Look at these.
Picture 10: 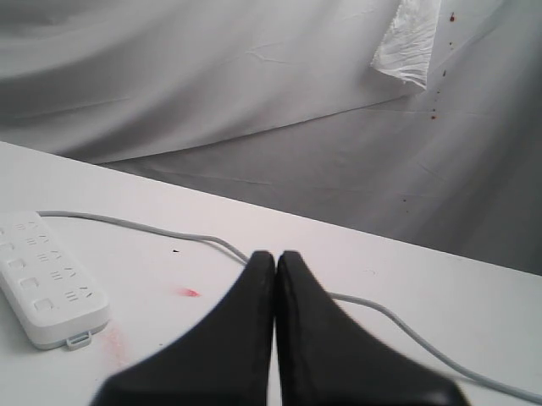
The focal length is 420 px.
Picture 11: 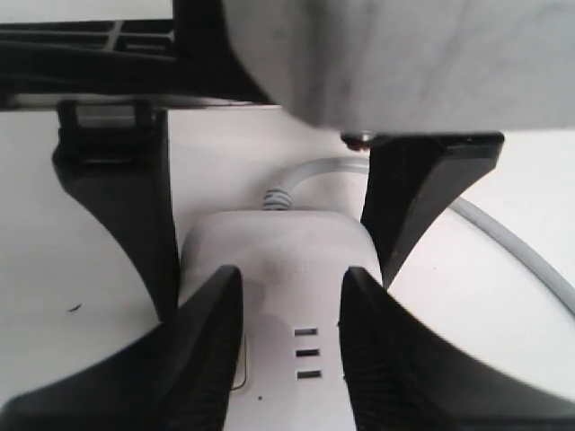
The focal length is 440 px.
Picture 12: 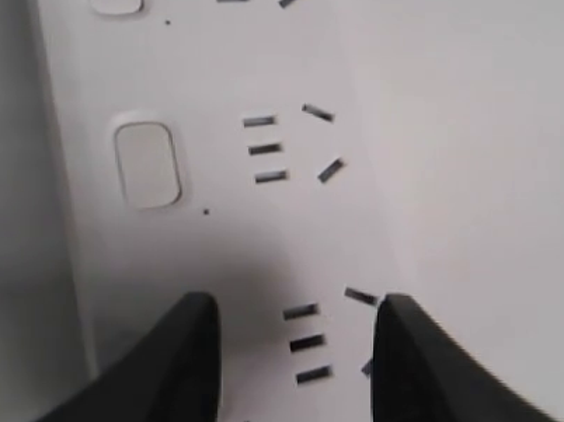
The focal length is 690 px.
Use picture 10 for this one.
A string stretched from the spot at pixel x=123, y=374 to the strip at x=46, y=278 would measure 43 centimetres.
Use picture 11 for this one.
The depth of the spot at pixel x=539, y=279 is 20 centimetres.
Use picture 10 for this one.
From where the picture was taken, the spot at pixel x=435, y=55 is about 103 centimetres away.
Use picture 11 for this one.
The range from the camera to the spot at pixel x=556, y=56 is 5 centimetres.
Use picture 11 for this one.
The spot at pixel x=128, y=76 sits 10 centimetres from the camera.
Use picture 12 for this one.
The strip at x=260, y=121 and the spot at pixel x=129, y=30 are 3 centimetres apart.
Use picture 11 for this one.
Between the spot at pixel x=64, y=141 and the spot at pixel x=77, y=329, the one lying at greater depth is the spot at pixel x=77, y=329.
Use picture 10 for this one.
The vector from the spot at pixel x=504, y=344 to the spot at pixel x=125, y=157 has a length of 114 centimetres.
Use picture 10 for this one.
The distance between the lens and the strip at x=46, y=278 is 42 centimetres.
